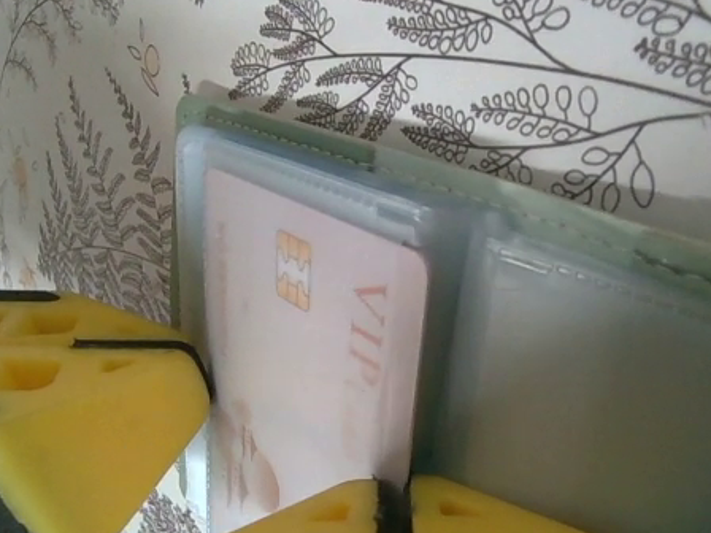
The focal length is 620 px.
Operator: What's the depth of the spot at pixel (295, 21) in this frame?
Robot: about 10.7 centimeters
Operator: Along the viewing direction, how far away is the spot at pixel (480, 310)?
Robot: about 7.9 centimeters
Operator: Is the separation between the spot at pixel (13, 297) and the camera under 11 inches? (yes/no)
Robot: yes
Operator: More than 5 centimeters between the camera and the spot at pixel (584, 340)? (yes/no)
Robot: yes
